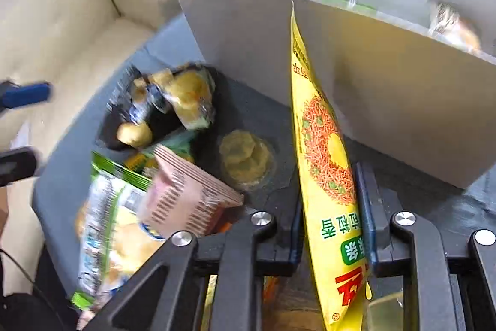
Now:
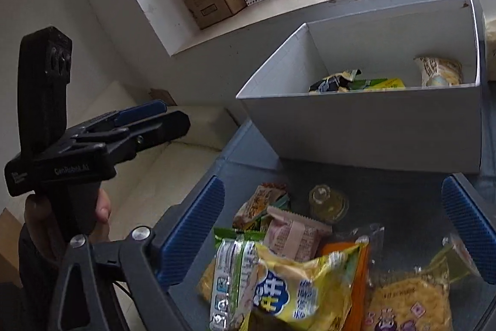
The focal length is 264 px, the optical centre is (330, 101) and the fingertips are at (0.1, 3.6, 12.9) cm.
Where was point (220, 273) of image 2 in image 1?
[91, 221]
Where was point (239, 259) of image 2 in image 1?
[113, 210]
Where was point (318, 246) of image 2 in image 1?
[217, 223]
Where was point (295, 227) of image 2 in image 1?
[186, 194]
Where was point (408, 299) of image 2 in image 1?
out of view
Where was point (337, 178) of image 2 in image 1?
[276, 124]
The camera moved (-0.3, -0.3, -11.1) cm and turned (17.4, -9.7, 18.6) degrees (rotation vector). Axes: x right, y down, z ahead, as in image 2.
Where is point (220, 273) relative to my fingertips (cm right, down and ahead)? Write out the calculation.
In image 1: (91, 221)
Lens distortion: too large to triangulate
Depth by eye: about 21.9 cm
Right of the camera: about -11.7 cm
Down from the camera: about 18.3 cm
Offset = (right, down, depth) - fingertips = (-11.7, 18.3, 21.9) - (0.1, 3.6, 12.9) = (-11.8, 14.7, 9.0) cm
Between the fingers? no
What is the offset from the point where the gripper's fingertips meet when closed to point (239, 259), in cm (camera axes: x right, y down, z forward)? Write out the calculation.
In image 1: (113, 210)
Lens distortion: too large to triangulate
Depth by eye: about 22.8 cm
Right of the camera: about -9.5 cm
Down from the camera: about 16.6 cm
Offset = (right, down, depth) - fingertips = (-9.5, 16.6, 22.8) - (0.1, 3.6, 12.9) = (-9.6, 13.0, 9.9) cm
Between the fingers? no
